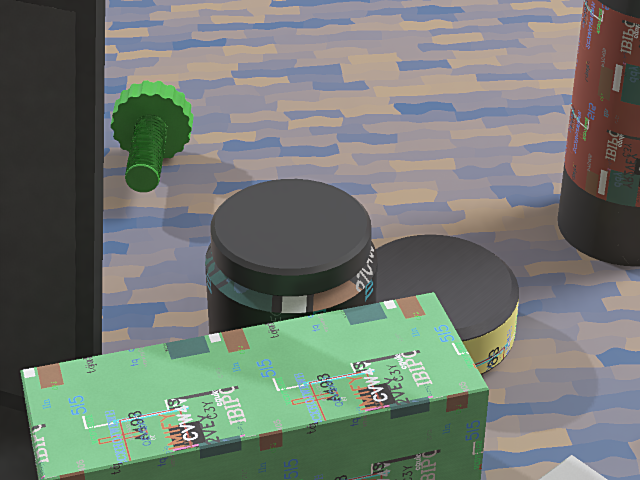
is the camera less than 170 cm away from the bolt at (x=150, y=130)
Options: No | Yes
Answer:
Yes
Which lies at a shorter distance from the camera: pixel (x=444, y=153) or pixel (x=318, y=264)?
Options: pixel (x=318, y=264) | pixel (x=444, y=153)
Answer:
pixel (x=318, y=264)
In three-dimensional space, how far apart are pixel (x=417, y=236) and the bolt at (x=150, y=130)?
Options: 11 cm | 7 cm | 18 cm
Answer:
18 cm
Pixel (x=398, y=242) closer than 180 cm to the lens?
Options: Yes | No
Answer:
Yes
